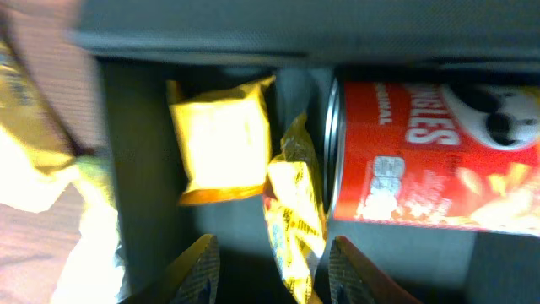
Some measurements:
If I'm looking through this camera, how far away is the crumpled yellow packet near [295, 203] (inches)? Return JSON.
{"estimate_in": 5.6}
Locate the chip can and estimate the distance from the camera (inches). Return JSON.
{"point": [422, 160], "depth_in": 3.9}
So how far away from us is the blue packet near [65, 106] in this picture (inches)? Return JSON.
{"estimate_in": null}
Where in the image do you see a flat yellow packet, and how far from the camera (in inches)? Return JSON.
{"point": [222, 140], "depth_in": 5.7}
